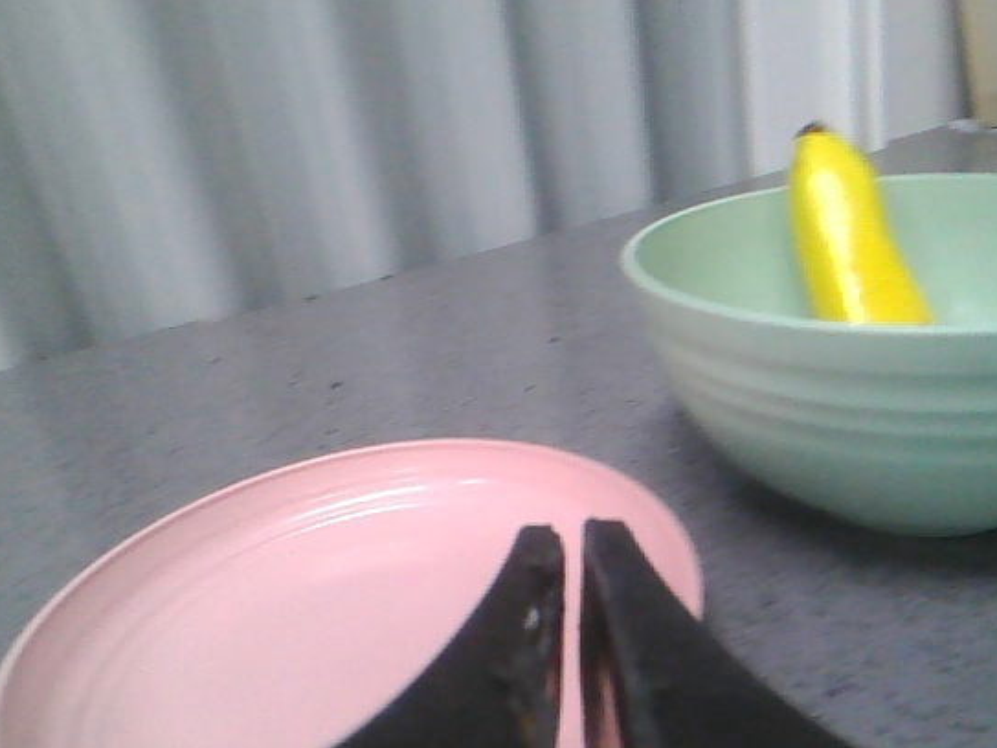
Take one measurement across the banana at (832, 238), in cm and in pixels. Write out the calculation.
Real size ≈ 3.9 cm
Opposite edges: (795, 253), (885, 217)
Size in pixels = √((885 - 795)² + (253 - 217)²) = 97 px
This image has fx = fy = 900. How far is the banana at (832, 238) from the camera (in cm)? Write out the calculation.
Depth = focal length · real size / size in pixels = 900 · 3.9 / 97 = 36.2 cm
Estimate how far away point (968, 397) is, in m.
0.233
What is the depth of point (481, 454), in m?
0.347
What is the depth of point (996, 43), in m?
0.959
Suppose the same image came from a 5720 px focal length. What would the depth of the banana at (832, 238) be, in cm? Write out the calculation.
Depth = focal length · real size / size in pixels = 5720 · 3.9 / 97 = 230.0 cm
